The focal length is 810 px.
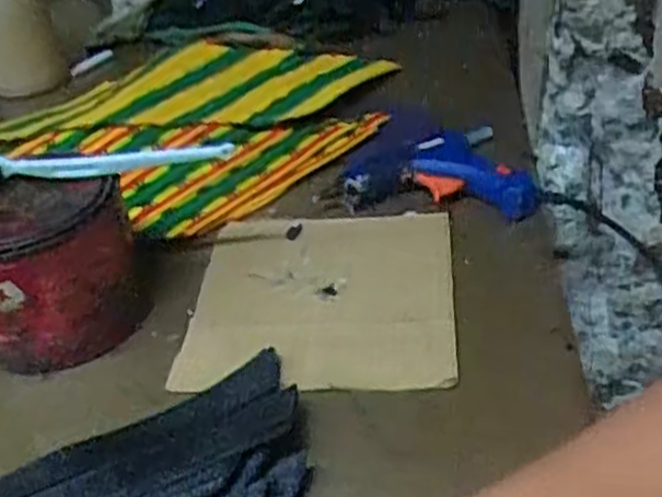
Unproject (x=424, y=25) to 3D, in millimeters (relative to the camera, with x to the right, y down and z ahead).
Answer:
(103, -246, 899)

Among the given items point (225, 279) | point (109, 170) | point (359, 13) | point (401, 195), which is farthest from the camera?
point (359, 13)

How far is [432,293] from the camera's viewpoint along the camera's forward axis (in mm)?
469

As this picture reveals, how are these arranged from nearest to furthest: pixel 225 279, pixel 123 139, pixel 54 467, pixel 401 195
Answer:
pixel 54 467, pixel 225 279, pixel 401 195, pixel 123 139

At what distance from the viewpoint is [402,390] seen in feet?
1.371

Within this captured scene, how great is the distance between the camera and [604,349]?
1.946 ft

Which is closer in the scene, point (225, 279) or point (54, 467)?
point (54, 467)

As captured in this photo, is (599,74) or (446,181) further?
(446,181)

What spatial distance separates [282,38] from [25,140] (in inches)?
11.03

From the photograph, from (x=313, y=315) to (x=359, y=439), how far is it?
0.096 m

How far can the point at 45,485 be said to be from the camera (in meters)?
0.365

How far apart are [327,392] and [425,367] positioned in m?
0.053

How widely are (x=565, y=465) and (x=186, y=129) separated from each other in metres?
0.456

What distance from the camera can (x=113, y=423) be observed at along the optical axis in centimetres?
42.4

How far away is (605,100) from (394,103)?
0.204 metres

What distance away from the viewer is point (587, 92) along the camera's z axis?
1.673 feet

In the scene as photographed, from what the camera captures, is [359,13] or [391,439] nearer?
[391,439]

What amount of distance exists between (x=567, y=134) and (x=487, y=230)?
9.2 cm

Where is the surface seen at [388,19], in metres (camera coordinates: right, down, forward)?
(0.066, -0.261, 0.924)

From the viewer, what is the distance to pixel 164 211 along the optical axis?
568 mm

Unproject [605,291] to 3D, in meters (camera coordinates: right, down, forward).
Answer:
(0.194, 0.031, 0.573)

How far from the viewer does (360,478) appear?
1.230 feet

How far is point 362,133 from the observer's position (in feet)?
2.066
